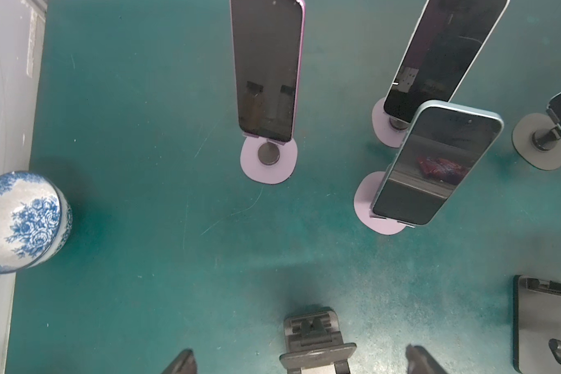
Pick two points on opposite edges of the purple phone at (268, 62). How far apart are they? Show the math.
Actual size ≈ 6.3 cm
Edges: (234, 62), (300, 62)
Apparent size = 300 − 234 = 66 px
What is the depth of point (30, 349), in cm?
34.9
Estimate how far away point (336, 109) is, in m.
0.422
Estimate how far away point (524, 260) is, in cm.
37.2
